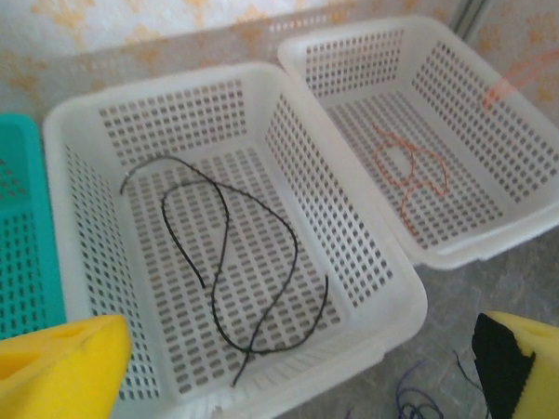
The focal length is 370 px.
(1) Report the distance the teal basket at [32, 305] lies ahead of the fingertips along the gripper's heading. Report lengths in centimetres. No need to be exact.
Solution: 21
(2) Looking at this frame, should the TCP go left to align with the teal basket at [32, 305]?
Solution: Yes
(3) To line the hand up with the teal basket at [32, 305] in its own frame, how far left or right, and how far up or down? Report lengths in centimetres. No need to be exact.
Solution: 26 left / 18 down
